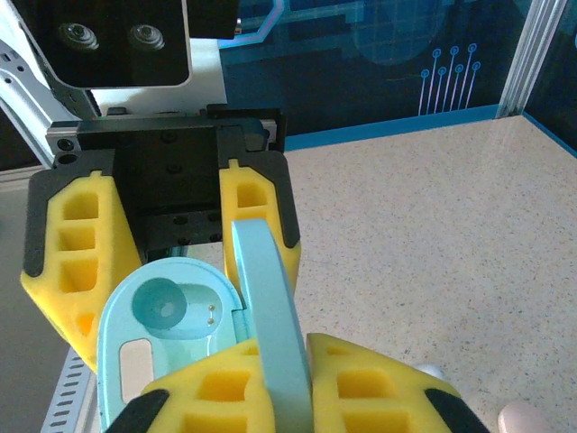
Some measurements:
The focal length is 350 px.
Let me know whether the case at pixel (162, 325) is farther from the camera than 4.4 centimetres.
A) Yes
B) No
A
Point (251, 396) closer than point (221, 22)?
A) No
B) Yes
B
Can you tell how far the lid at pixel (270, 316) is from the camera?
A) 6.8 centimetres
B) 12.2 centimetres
A
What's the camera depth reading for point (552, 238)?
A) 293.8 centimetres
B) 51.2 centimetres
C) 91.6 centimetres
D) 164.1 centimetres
B
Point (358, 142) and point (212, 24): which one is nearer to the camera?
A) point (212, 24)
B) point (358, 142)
A
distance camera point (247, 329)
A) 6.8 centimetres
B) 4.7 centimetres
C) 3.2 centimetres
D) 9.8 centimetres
D
